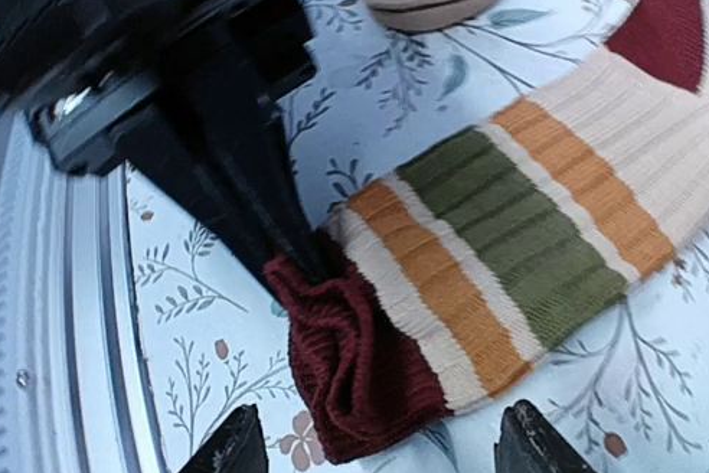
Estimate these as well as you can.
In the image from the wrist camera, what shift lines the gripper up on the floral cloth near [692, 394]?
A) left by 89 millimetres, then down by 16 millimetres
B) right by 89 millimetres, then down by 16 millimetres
B
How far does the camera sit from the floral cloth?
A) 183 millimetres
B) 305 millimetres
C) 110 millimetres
C
